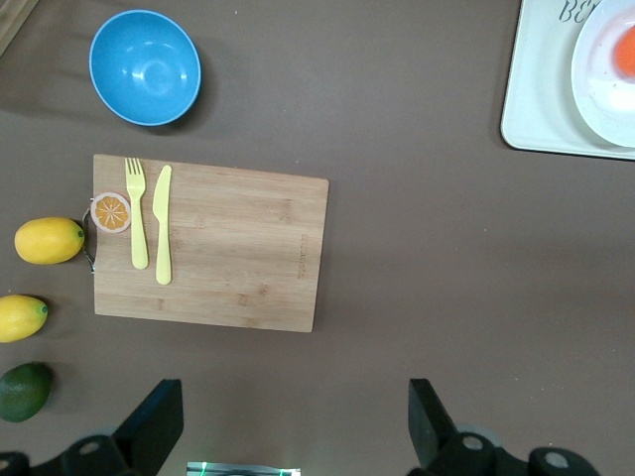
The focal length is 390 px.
- Distance between the orange at <109, 208> and the plate at <602, 91> please
Round it. Use a full sentence.
- The estimated distance from the plate at <602, 91> to the orange at <109, 208> is 0.74m.
- Before the grasp: does the orange at <109, 208> fit within a 0.038m grip aperture?
- no
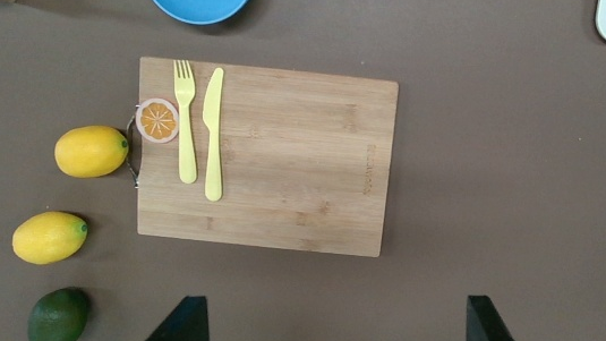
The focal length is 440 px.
- Distance between the orange at <156, 117> and the green fruit at <59, 316> please
Round it. Use a full sentence.
- The estimated distance from the green fruit at <59, 316> to the orange at <156, 117> is 0.29m.
